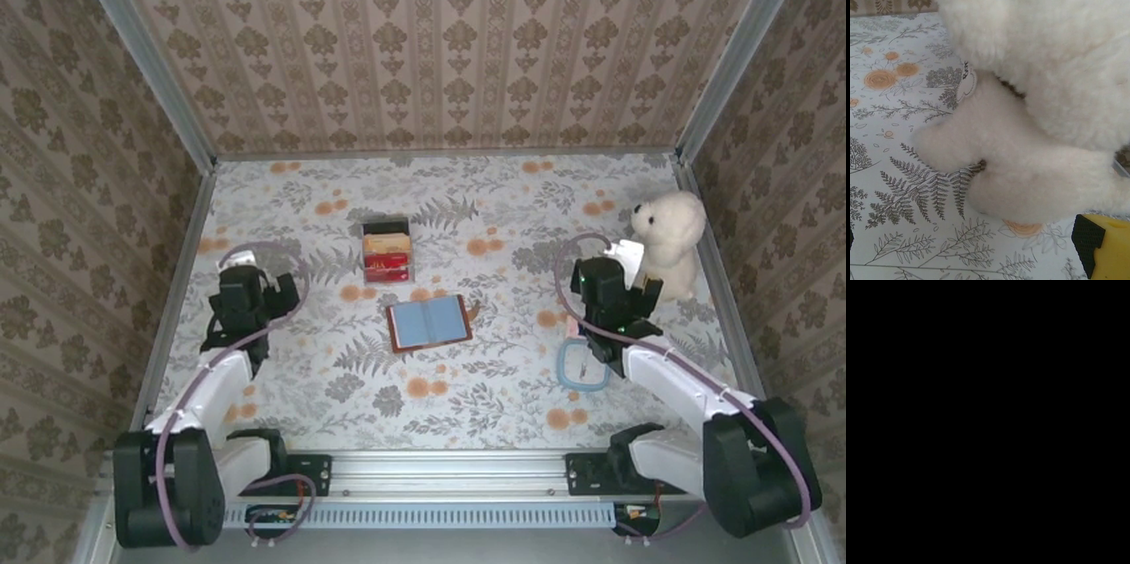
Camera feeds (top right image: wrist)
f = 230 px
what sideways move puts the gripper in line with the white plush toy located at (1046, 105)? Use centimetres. 3.9 cm right or so.
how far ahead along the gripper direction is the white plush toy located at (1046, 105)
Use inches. Roughly 1.3 in.
